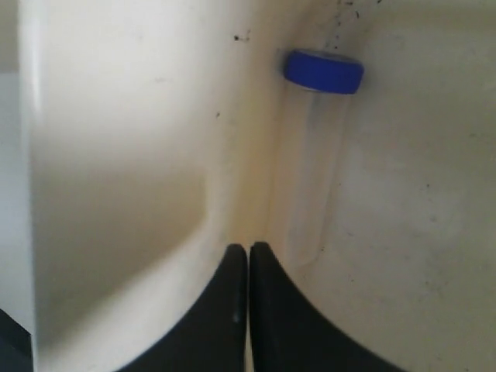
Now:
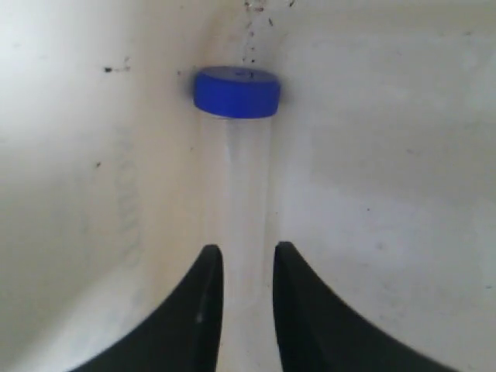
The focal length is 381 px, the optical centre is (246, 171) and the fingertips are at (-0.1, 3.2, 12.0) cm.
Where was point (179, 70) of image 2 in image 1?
[278, 47]
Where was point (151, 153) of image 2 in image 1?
[249, 114]
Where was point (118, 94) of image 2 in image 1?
[238, 60]
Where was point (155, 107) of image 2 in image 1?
[257, 76]
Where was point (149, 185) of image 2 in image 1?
[243, 142]
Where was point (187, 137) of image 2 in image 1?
[274, 106]
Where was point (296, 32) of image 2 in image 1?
[380, 25]
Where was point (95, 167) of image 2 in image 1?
[216, 117]
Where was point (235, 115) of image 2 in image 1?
[323, 89]
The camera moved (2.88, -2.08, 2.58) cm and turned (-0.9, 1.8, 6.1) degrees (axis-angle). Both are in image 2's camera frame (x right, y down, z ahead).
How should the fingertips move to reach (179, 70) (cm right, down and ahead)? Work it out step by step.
Same point in image 1: (278, 47)
Lens distortion: small
With the camera's turn undone = (278, 47) rotated by (0.9, -1.8, -6.1) degrees = (252, 38)
Parallax in x = 252 - 179 = 73 px
Pixels from centre = 252 - 246 = 6 px
Depth = (focal length · move right - pixels from centre · move ahead) / parallax = (381 · 2.88 - 6 · 2.58) / 73 = (1097.28 - 15.48) / 73 = 1081.8 / 73 = 14.8 cm
Right of the camera = (x - centre x) · depth / focal length = (179 - 246) · 14.8 / 381 = -2.6 cm
Down from the camera = (y - centre y) · depth / focal length = (70 - 171) · 14.8 / 381 = -3.9 cm
Offset = (right, down, depth) - fingertips = (-2.6, -3.9, 14.8) - (-0.1, 3.2, 12.0) = (-2.5, -7.1, 2.8) cm
Would closing now pinch that exact spot? no
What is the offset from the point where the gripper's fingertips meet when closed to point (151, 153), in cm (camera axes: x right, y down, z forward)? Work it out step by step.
Same point in image 1: (249, 114)
Lens distortion: small
With the camera's turn undone = (249, 114) rotated by (0.9, -1.8, -6.1) degrees = (231, 108)
Parallax in x = 231 - 151 = 80 px
Pixels from centre = 231 - 246 = -15 px
Depth = (focal length · move right - pixels from centre · move ahead) / parallax = (381 · 2.88 - (-15) · 2.58) / 80 = (1097.28 - (-38.7)) / 80 = 1135.98 / 80 = 14.2 cm
Right of the camera = (x - centre x) · depth / focal length = (151 - 246) · 14.2 / 381 = -3.5 cm
Down from the camera = (y - centre y) · depth / focal length = (153 - 171) · 14.2 / 381 = -0.7 cm
Offset = (right, down, depth) - fingertips = (-3.5, -0.7, 14.2) - (-0.1, 3.2, 12.0) = (-3.4, -3.9, 2.2) cm
Would closing now pinch that exact spot? no
